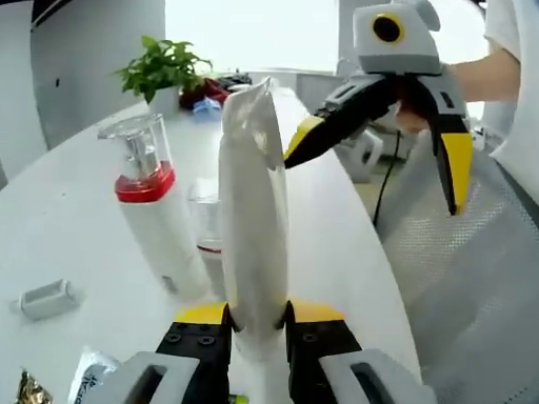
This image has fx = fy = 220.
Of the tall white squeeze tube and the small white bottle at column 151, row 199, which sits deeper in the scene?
small white bottle
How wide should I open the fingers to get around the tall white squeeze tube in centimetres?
2.3
